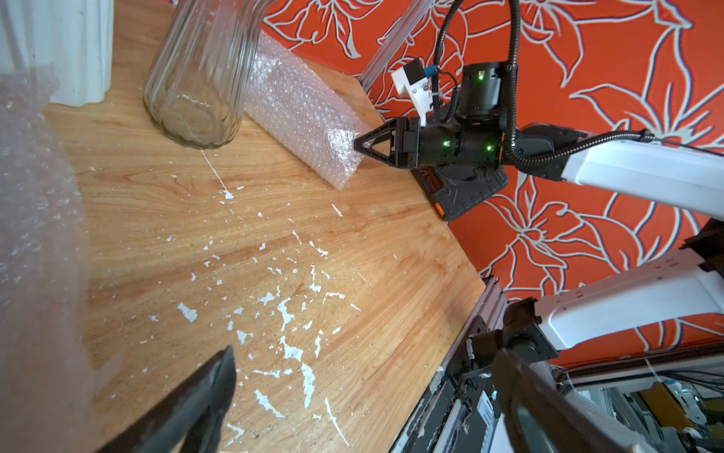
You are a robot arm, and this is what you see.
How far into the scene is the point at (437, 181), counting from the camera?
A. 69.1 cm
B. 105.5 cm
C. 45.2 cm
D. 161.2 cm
A
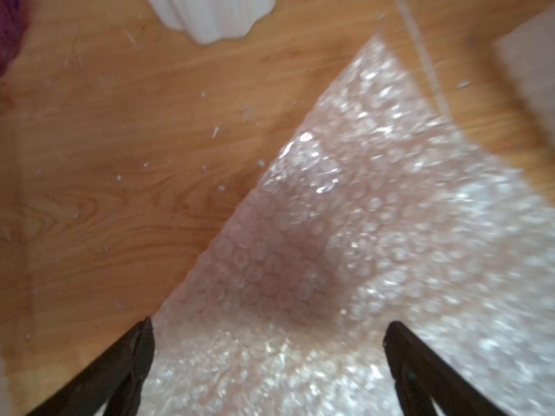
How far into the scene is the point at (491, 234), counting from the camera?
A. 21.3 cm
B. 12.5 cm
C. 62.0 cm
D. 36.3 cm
B
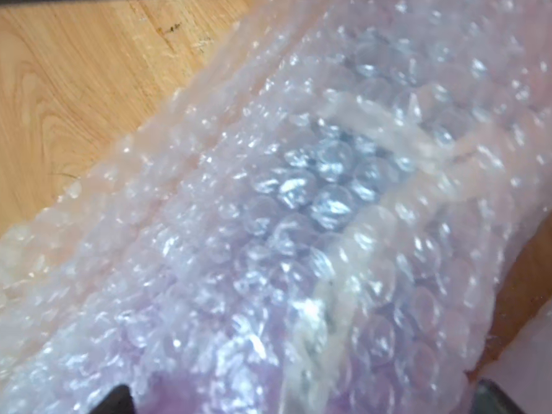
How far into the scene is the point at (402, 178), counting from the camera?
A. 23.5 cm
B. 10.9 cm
B
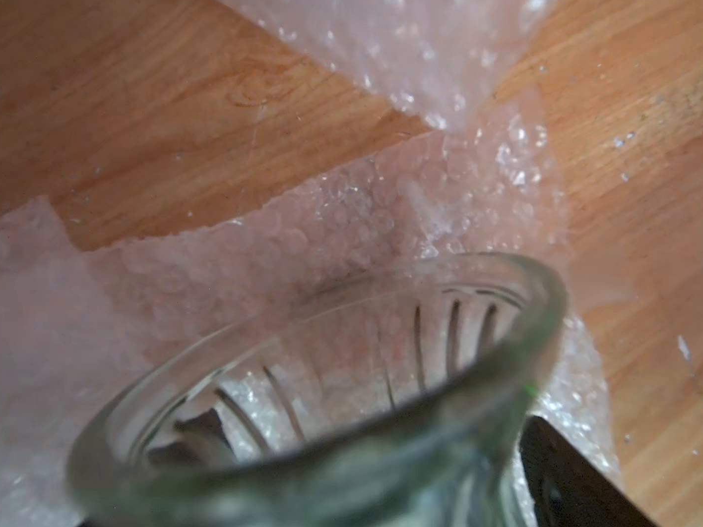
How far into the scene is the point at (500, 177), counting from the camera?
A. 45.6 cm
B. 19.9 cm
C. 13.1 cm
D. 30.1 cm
C
